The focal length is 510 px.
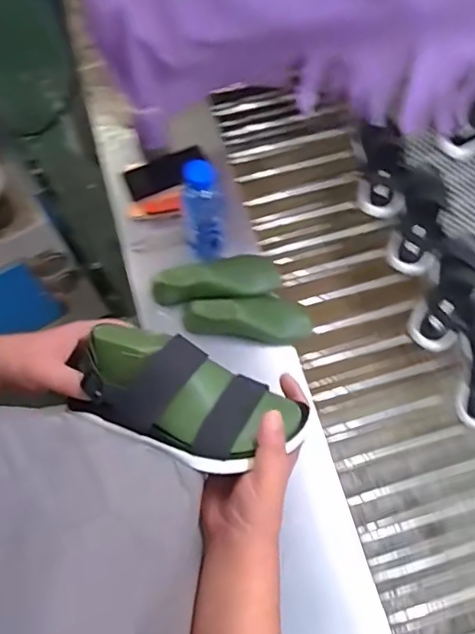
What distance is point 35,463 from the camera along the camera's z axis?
0.32m

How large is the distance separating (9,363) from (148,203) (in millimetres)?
525

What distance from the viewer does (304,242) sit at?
1.04 metres

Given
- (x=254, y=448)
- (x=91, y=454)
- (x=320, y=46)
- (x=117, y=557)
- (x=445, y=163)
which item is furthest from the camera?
(x=445, y=163)

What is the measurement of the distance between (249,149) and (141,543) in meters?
0.89

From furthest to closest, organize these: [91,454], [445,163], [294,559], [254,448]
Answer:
[445,163], [294,559], [254,448], [91,454]

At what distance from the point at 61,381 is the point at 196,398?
5.06 inches

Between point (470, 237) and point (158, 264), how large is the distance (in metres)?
0.58

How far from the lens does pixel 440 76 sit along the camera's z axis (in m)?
0.88

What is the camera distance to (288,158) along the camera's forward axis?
106.6 cm

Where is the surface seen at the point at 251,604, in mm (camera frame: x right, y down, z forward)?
(12, 238, 418)

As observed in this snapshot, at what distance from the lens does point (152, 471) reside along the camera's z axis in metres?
0.41

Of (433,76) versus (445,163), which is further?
(445,163)

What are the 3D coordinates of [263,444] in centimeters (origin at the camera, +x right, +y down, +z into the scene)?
(2.1, 10.4, 41.0)

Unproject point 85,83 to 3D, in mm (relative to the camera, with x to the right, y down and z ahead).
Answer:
(-306, -470, 1032)

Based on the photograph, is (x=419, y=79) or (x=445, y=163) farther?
(x=445, y=163)

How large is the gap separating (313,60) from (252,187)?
0.30 m

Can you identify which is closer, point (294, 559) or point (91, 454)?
point (91, 454)

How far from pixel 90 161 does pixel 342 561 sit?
1.53 metres

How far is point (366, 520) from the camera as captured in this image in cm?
97.6

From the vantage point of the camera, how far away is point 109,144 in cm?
100.9

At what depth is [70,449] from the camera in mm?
351

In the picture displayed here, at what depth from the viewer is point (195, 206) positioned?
0.78 meters
